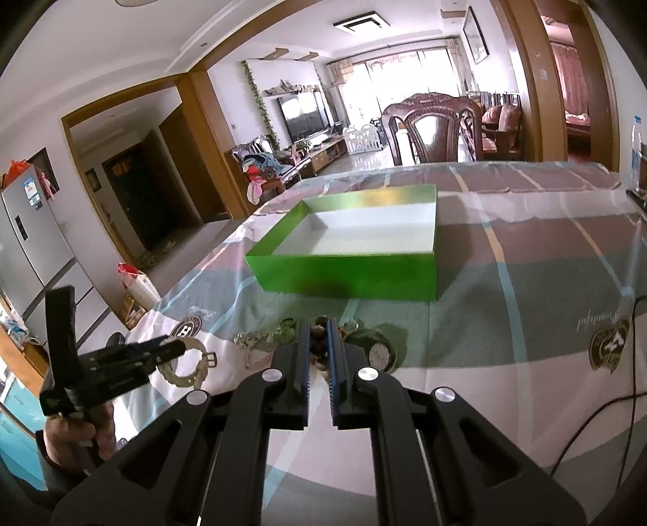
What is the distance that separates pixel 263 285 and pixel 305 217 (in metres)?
0.183

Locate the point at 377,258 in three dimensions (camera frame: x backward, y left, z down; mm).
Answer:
(-270, -63, -6)

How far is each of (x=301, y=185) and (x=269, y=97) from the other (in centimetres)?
373.5

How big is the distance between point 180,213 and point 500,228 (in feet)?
15.742

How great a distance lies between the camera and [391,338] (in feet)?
0.850

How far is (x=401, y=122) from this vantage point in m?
0.911

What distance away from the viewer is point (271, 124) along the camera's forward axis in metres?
3.645

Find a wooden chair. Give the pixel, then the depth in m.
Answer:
(433, 130), 0.858 m

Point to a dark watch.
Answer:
(378, 352)

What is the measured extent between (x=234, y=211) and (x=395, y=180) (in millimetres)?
3157

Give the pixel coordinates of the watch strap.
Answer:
(190,364)

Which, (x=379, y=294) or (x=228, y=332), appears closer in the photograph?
(x=379, y=294)

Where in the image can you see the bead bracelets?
(320, 336)

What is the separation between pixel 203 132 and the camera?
2723mm

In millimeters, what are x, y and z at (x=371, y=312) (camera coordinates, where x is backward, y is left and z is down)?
(-300, -64, 61)

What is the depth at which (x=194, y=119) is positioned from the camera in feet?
8.600

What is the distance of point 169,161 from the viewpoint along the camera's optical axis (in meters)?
3.461

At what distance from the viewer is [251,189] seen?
3.131 m

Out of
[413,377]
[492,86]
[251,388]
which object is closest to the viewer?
[251,388]

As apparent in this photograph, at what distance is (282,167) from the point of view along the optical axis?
314.4 cm

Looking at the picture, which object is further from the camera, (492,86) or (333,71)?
(333,71)
